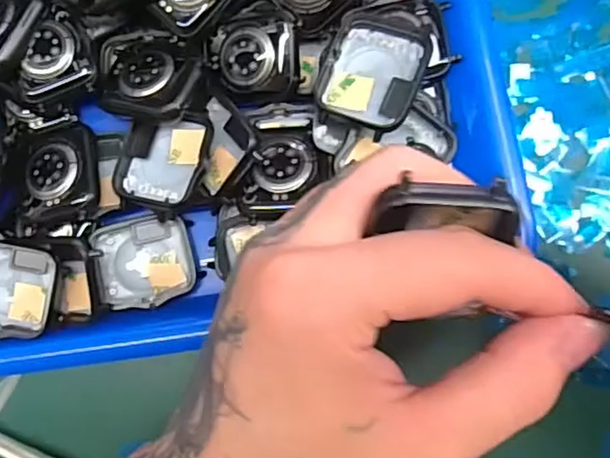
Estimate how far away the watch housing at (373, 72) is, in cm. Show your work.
Edge pixels: (399, 13), (362, 127)
Physical span: about 4.8 cm
Span in the image = sqrt((399 - 362)^2 + (127 - 13)^2) = 120 px
Focal length: about 600 px
Distance = focal length * physical span / span in the image = 600 * 4.8 / 120 = 24.0 cm
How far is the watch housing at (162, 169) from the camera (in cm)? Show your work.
Edge pixels: (117, 162), (205, 162)
Physical span: about 3.7 cm
Span in the image = 205 - 117 = 88 px
Distance = focal length * physical span / span in the image = 600 * 3.7 / 88 = 25.2 cm
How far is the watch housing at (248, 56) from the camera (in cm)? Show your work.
Edge pixels: (209, 56), (297, 56)
Physical span: about 3.7 cm
Span in the image = 297 - 209 = 88 px
Distance = focal length * physical span / span in the image = 600 * 3.7 / 88 = 25.2 cm
